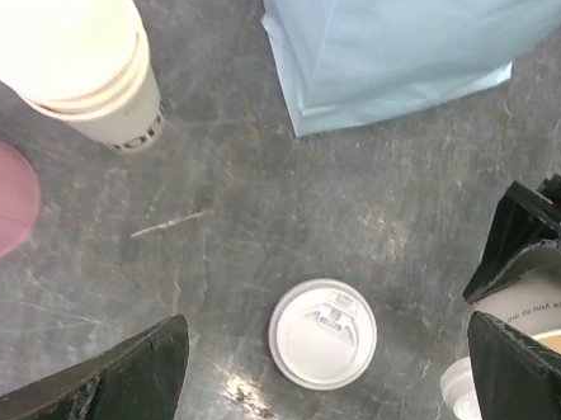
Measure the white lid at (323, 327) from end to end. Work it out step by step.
Physical span ≈ 8.9 cm
Endpoints: (323, 279), (323, 390)
Span in the image = 390 - 279 = 111 px
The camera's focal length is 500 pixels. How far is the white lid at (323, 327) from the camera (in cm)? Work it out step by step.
Depth = focal length · physical span / span in the image = 500 · 8.9 / 111 = 40.1 cm
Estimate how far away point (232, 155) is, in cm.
42.8
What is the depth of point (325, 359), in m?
0.40
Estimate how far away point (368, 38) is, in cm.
27.5
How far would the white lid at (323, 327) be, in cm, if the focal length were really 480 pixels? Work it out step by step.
Depth = focal length · physical span / span in the image = 480 · 8.9 / 111 = 38.5 cm
